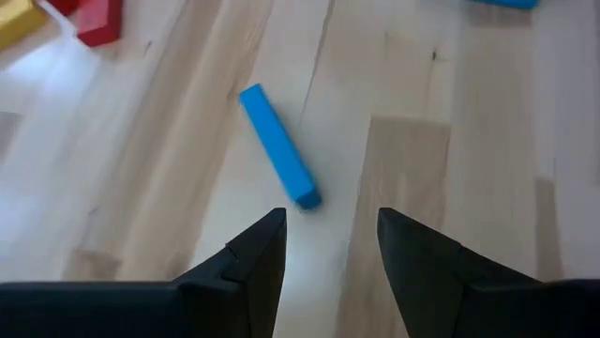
To grasp the blue block at (294,176), what opening width is needed in metres?

The blue block at (294,176) is roughly 0.015 metres across.

Is the red block at (97,20) or is the blue block at (294,176) the farther one from the camera?

In terms of distance to the camera, between the red block at (97,20) and the blue block at (294,176) the larger belongs to the red block.

The blue block at (294,176) length in metres?

In the real world, the longest dimension of the blue block at (294,176) is about 0.080 metres.

